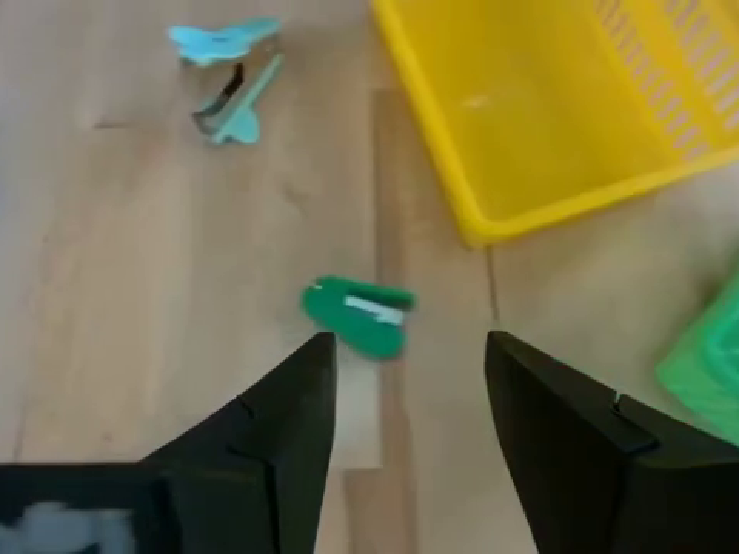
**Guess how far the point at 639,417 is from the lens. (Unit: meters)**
Depth: 0.070 meters.

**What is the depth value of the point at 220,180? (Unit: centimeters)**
Roughly 20.9 centimeters.

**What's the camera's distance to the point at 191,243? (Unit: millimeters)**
201 millimeters, roughly.

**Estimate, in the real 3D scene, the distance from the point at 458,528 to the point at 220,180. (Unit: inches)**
Straight line: 6.3 inches.

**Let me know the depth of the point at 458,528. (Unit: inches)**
I'd say 6.6 inches.

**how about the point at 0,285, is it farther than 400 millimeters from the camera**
No

